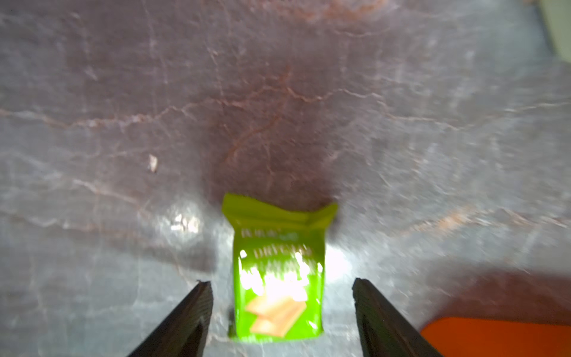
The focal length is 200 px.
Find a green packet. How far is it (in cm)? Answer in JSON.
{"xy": [278, 255], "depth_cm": 8.9}
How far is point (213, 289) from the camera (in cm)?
10.8
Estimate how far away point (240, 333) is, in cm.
9.7
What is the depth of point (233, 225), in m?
0.084
